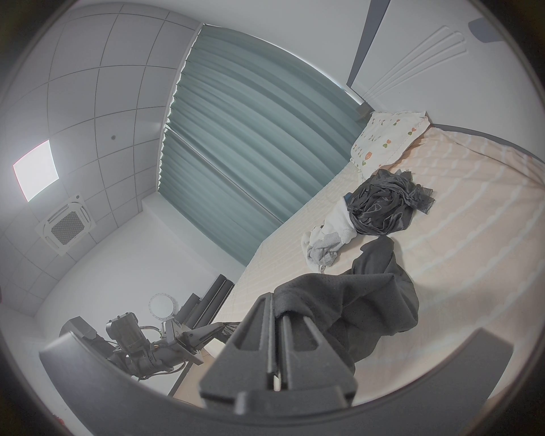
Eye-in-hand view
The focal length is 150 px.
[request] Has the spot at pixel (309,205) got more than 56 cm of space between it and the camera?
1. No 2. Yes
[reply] 2.
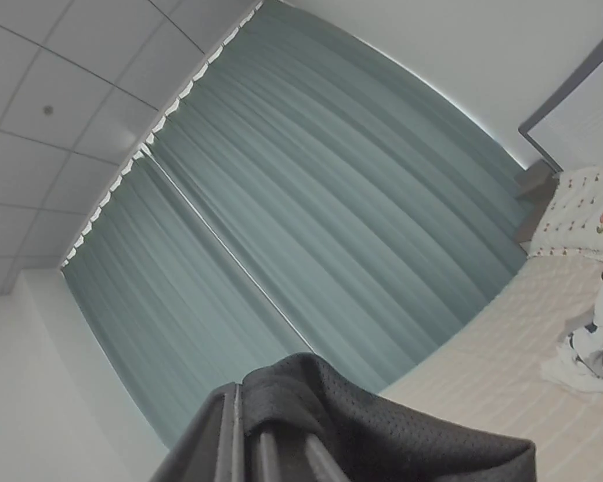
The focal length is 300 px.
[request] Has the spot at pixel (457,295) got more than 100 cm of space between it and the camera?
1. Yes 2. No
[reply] 1.
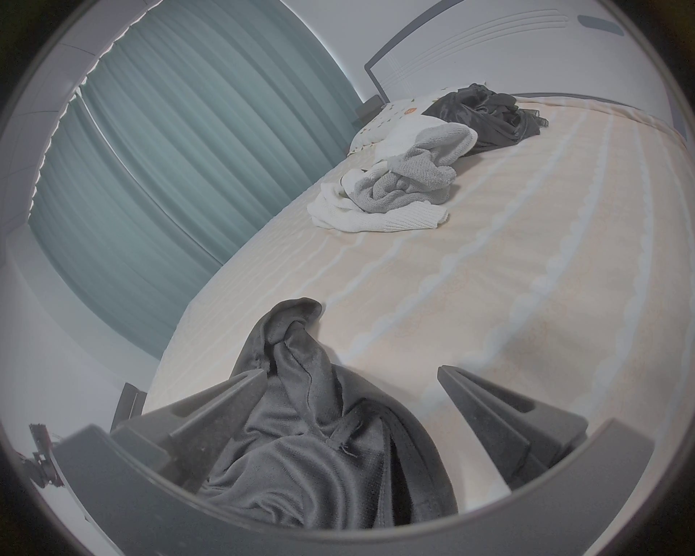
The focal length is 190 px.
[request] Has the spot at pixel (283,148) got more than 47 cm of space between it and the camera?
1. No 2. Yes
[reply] 2.
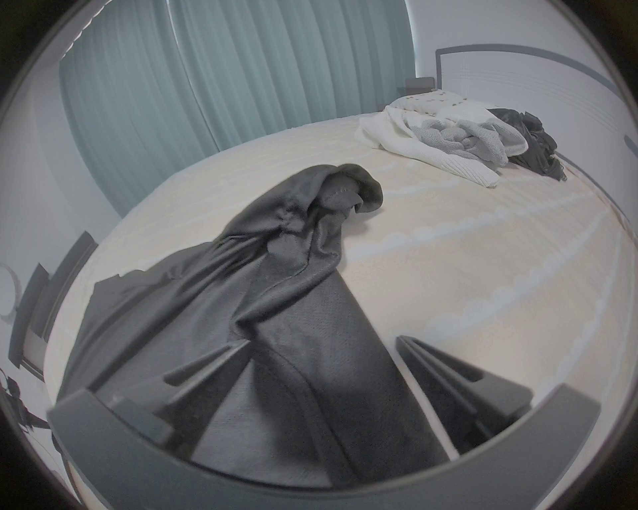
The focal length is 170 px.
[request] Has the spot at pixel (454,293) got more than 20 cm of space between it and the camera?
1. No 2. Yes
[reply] 1.
